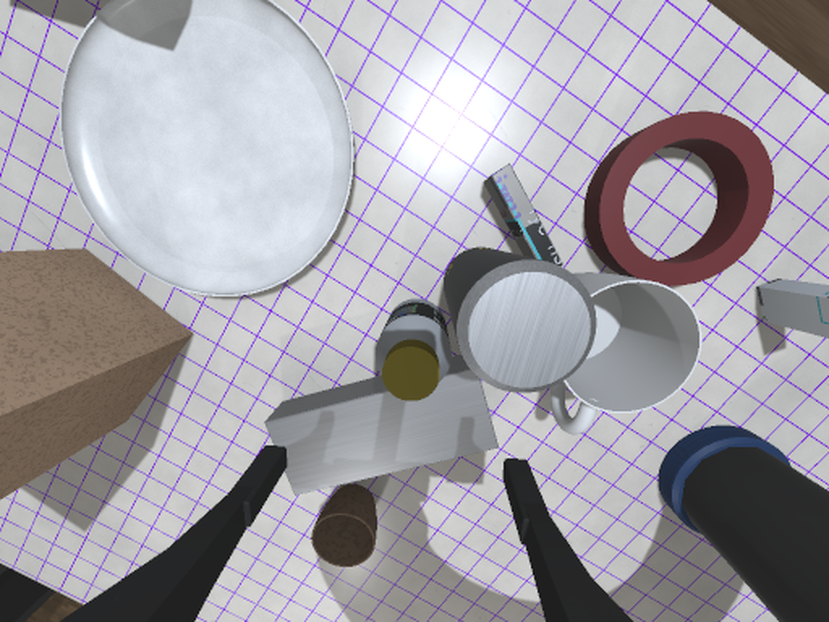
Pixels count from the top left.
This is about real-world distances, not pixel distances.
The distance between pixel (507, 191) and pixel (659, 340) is 13.3 cm.
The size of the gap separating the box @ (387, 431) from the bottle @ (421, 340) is 0.7 cm.
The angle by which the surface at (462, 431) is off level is 0°.
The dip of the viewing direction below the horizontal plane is 77°.
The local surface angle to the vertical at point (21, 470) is 0°.
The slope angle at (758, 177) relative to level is 0°.
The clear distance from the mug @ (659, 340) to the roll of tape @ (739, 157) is 0.7 cm.
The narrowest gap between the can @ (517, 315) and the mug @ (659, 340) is 1.1 cm.
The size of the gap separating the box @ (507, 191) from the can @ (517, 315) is 1.1 cm.
